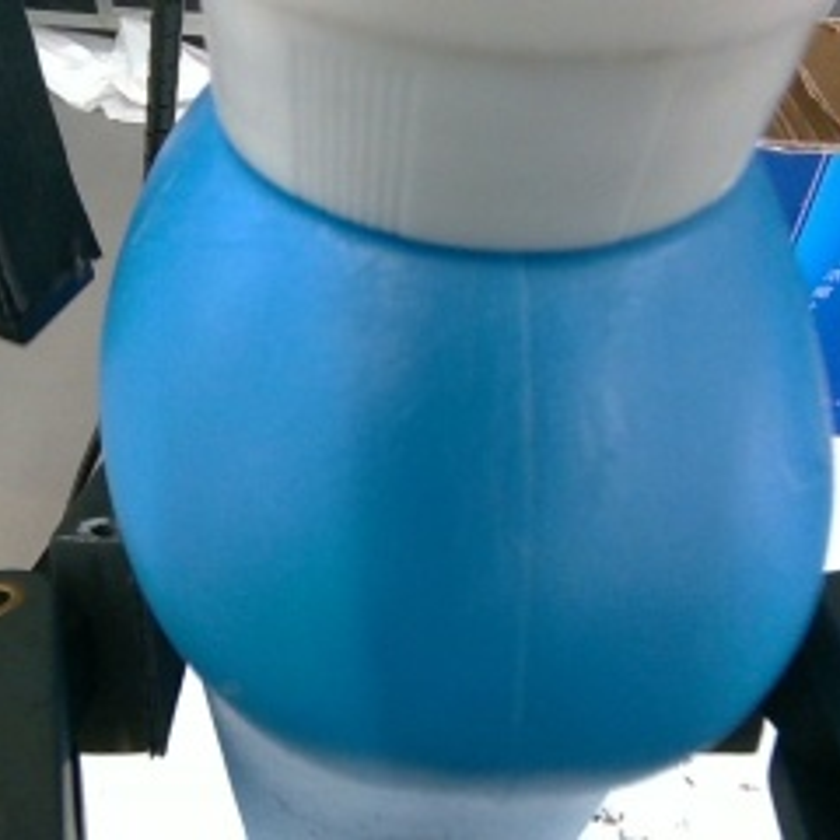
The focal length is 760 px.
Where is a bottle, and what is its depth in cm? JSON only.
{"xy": [463, 411], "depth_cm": 5.0}
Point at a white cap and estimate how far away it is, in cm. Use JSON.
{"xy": [481, 124], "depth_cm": 4.2}
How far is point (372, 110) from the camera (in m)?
0.043
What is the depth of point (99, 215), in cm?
155.0
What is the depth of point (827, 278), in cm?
31.7
